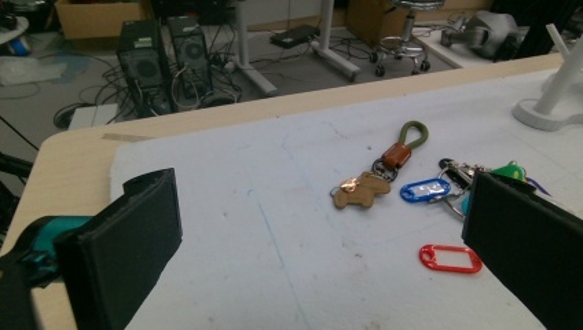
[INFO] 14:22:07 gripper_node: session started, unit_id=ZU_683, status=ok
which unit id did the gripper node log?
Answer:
The logged unit id is ZU_683.
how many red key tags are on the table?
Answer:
There's one red key tag.
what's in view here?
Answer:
Keychains and key tags on a white-topped table, with black speakers, cables, a cardboard box and a wheeled stool base on the floor behind, plus the gripper's black fingers.
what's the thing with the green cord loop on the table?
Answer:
a brown keychain
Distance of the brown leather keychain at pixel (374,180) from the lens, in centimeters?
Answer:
29 cm
